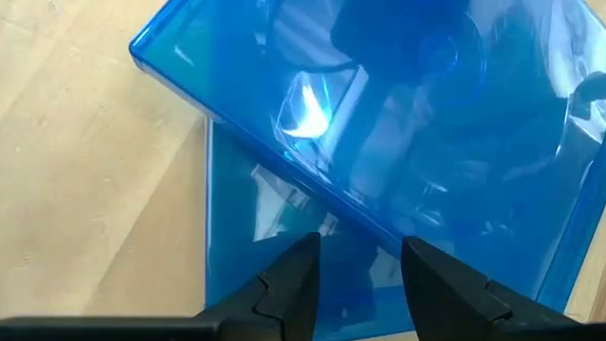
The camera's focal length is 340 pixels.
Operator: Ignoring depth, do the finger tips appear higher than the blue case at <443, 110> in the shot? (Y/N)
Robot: N.
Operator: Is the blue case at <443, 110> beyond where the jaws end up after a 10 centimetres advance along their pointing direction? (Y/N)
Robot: N.
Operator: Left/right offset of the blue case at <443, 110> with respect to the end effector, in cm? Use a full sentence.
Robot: The side-to-side move that centers the gripper on the blue case at <443, 110> is 3.4 centimetres right.
